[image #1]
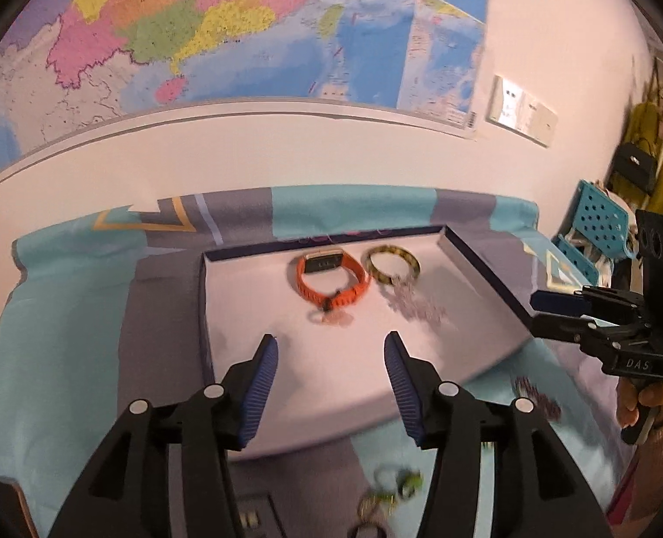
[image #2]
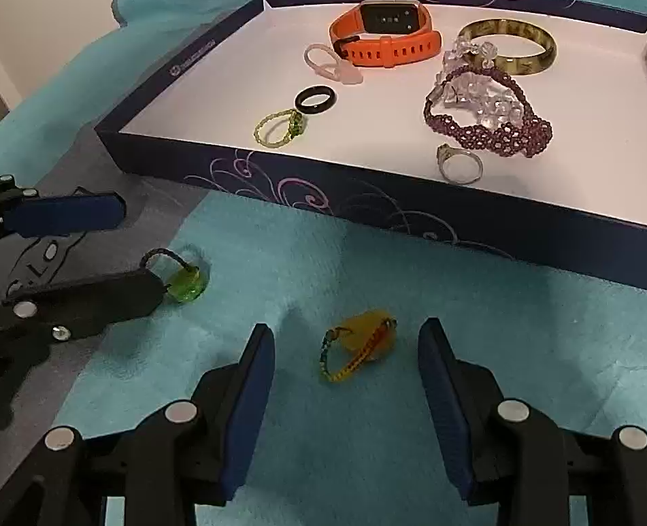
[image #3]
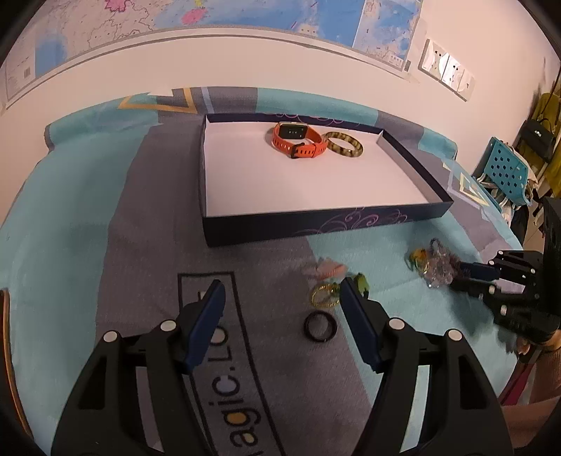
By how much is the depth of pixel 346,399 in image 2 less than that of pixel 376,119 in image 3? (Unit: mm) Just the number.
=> 263
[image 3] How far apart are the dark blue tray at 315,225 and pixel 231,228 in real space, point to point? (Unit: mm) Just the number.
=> 65
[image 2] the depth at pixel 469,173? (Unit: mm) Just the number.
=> 163
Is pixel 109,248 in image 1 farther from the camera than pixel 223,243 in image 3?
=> yes
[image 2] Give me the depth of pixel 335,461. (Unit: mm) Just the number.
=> 113
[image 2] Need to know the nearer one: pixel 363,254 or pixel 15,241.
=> pixel 363,254
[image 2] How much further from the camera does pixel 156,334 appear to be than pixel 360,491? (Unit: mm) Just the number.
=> 48
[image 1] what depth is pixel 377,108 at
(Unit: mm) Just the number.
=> 294
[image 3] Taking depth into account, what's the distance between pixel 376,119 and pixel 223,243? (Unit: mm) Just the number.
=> 415
